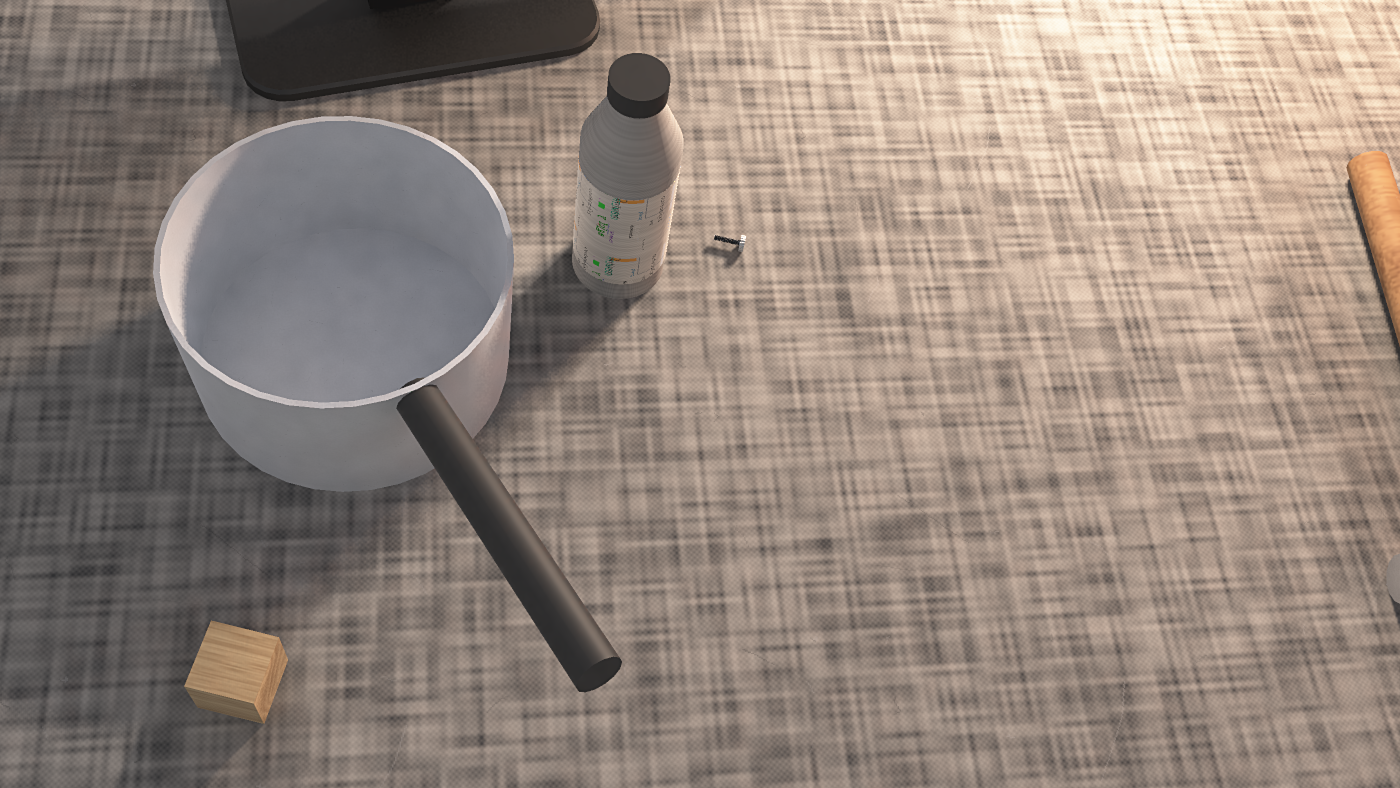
- the pot at 359,313 depth from viewpoint (centimeters): 79.2
- the spot at 651,175 camera depth (centimeters): 72.6
- the block at 237,672 observed depth (centimeters): 66.1
- camera-to-bottle at 627,181 distance (centimeters): 72.6
